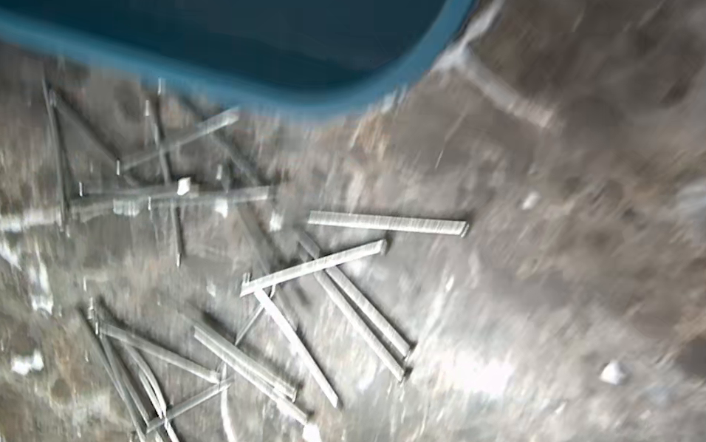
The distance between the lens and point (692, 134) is 161mm.
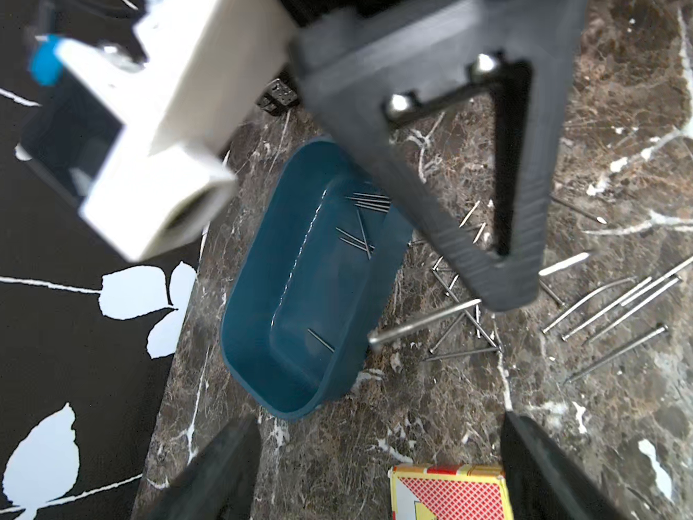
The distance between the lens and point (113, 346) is 532mm.
